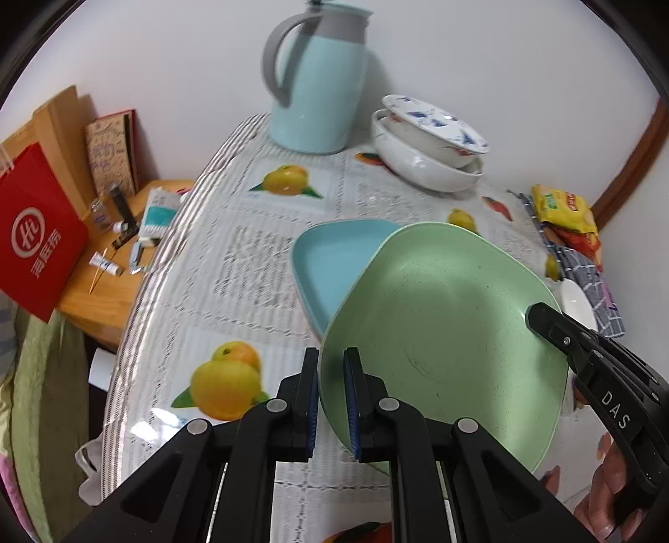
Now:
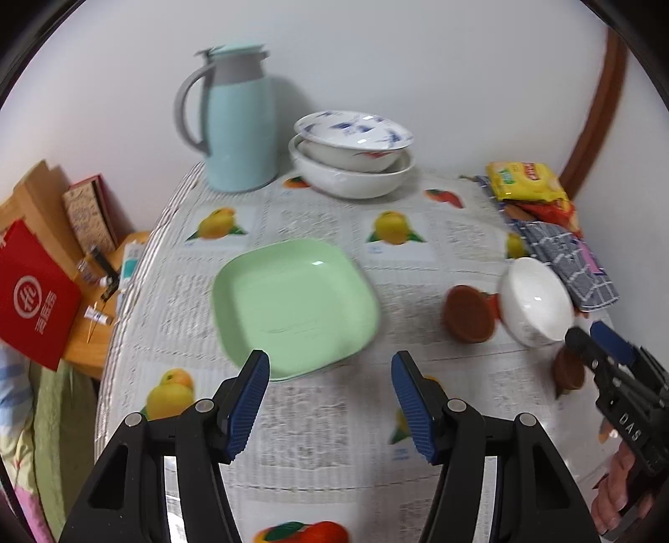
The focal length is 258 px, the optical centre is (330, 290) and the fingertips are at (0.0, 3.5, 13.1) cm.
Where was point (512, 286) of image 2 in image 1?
[563, 305]
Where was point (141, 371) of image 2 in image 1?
[183, 340]
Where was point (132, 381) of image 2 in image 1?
[169, 352]
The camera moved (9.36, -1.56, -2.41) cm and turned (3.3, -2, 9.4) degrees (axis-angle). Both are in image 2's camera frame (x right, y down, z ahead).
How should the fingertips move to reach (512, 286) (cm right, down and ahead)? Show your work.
In image 1: (563, 305)
Lens distortion: too large to triangulate
Depth ≈ 24.0 cm
Right of the camera ≈ 20.7 cm
Down from the camera ≈ -0.5 cm
Offset = (right, down, depth) - fingertips = (20.7, -0.5, 24.0) - (0.0, 3.5, 13.1) = (20.7, -4.0, 10.9) cm
Between the fingers? no
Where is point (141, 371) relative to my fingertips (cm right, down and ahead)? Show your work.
In image 1: (183, 340)
Lens distortion: too large to triangulate
Depth ≈ 20.4 cm
Right of the camera ≈ -19.6 cm
Down from the camera ≈ 8.4 cm
Offset = (right, down, depth) - fingertips = (-19.6, 8.4, 20.4) - (0.0, 3.5, 13.1) = (-19.6, 4.9, 7.3) cm
Between the fingers? no
